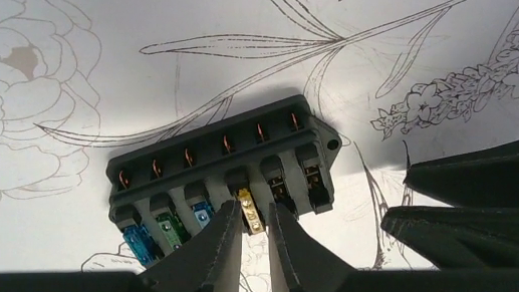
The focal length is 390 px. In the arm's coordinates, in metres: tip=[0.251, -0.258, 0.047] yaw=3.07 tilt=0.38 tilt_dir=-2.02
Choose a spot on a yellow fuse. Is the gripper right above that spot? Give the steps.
Yellow fuse: pixel (250, 211)
Where the gripper would land: (237, 186)
Gap right in the image ~ 0.005 m
Gap up in the image ~ -0.014 m
Image right, in the arm's axes = (cos(yaw), sin(yaw)) = (cos(3.07), sin(3.07)) = (-0.997, 0.072)
Image up, in the arm's axes = (-sin(yaw), cos(yaw)) = (-0.072, -0.997)
Move = gap right * image right + gap up * image up = 0.005 * (-0.997, 0.072) + (-0.014) * (-0.072, -0.997) = (-0.004, 0.014) m
New position = tip + move = (0.251, -0.258) + (-0.004, 0.014) = (0.247, -0.244) m
Distance to move = sqrt((-0.004)**2 + 0.014**2) = 0.015 m
Lined up (within 0.02 m)? 0.015 < 0.02, so yes
